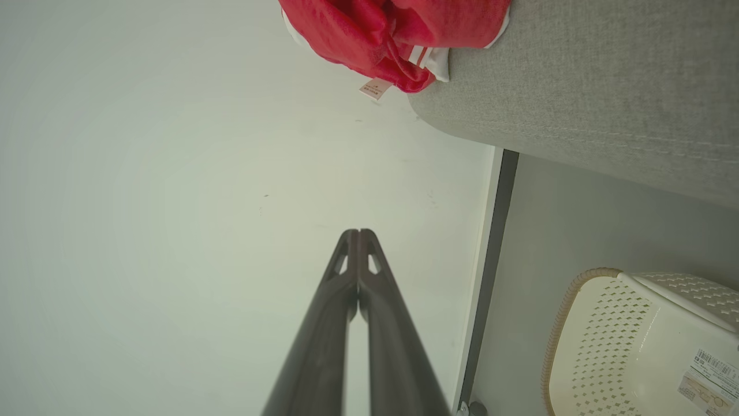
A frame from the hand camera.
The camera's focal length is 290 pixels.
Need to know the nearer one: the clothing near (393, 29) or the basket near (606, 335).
the clothing

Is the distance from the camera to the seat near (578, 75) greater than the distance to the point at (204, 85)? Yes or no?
no

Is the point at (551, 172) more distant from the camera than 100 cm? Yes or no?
no

